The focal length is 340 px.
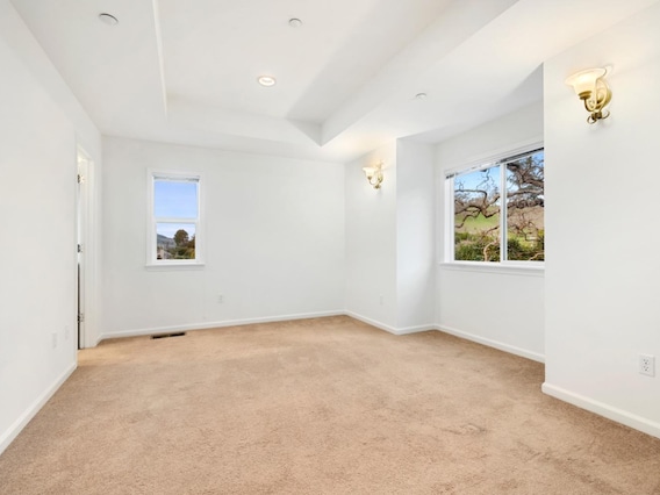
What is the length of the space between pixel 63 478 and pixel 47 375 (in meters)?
1.16

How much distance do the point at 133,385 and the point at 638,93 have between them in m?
4.04

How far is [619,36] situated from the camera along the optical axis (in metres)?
2.07

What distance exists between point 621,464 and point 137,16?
3598mm

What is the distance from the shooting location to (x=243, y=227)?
493 cm

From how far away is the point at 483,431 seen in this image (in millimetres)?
2028

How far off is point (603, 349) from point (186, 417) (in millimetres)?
2736

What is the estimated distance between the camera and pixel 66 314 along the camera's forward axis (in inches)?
116

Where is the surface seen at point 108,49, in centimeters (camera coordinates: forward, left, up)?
(238, 152, 136)

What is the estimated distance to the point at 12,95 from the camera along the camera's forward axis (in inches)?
79.5

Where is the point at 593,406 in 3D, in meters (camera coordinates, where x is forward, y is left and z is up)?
(2.22, -1.72, -1.04)

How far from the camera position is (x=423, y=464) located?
5.68 feet

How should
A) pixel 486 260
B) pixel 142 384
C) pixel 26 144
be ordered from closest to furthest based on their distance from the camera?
pixel 26 144
pixel 142 384
pixel 486 260

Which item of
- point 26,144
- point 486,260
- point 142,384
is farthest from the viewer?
point 486,260

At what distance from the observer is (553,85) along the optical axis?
95.3 inches

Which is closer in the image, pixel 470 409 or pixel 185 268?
pixel 470 409

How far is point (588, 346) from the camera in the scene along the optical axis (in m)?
2.27

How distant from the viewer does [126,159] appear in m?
4.30

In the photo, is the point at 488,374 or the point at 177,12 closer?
the point at 177,12

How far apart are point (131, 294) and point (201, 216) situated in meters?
1.30

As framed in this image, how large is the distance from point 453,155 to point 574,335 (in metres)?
2.61

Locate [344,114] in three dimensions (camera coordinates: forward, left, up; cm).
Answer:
(390, -17, 151)

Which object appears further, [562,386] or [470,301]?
[470,301]
